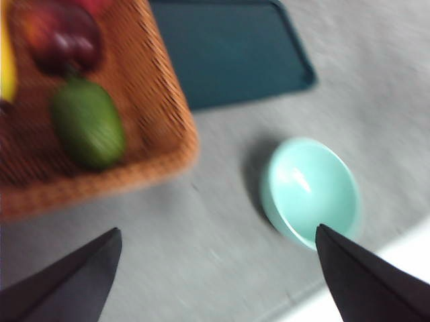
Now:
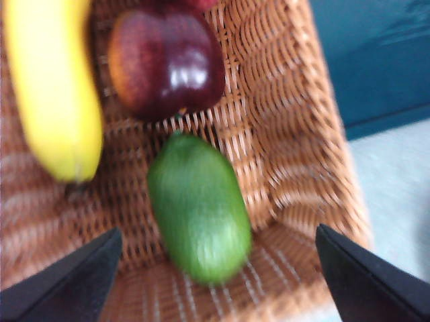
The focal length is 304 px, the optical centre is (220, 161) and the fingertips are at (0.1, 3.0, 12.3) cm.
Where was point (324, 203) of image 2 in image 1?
[171, 121]
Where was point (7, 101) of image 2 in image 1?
out of view
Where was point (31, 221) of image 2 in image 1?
out of view
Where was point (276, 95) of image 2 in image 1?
[141, 68]
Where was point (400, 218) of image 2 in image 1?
[229, 159]
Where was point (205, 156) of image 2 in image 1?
[92, 86]
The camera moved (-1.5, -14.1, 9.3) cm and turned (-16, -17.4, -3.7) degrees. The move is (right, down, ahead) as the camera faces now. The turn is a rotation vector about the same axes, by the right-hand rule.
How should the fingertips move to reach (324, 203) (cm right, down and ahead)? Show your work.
Same point in image 1: (171, 121)
Lens distortion: small
Without the rotation = (171, 121) rotated by (16, 17.4, 3.7) degrees = (270, 28)
Parallax in y = 28 - 203 = -175 px
Pixels from centre = 28 - 161 = -133 px
Depth = (focal length * move down - pixels from centre * move ahead) / parallax = (304 * (-14.1) - (-133) * 9.3) / (-175) = (-4286.4 - (-1236.9)) / (-175) = -3049.5 / (-175) = 17.4 cm
Right of the camera = (x - centre x) * depth / focal length = (324 - 220) * 17.4 / 304 = 6.0 cm
Down from the camera = (y - centre y) * depth / focal length = (203 - 161) * 17.4 / 304 = 2.4 cm
Offset = (right, down, depth) - fingertips = (6.0, 2.4, 17.4) - (0.1, 3.0, 12.3) = (5.9, -0.6, 5.1) cm
Would the fingertips close on that exact spot? no
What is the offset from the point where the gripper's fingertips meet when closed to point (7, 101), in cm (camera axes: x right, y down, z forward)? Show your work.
Same point in image 1: out of view, so can't triangulate
Depth by eye: about 17.4 cm
Right of the camera = (x - centre x) * depth / focal length = (7 - 220) * 17.4 / 304 = -12.2 cm
Down from the camera = (y - centre y) * depth / focal length = (101 - 161) * 17.4 / 304 = -3.4 cm
Offset = (right, down, depth) - fingertips = (-12.2, -3.4, 17.4) - (0.1, 3.0, 12.3) = (-12.3, -6.4, 5.1) cm
Would the fingertips close on that exact spot? no
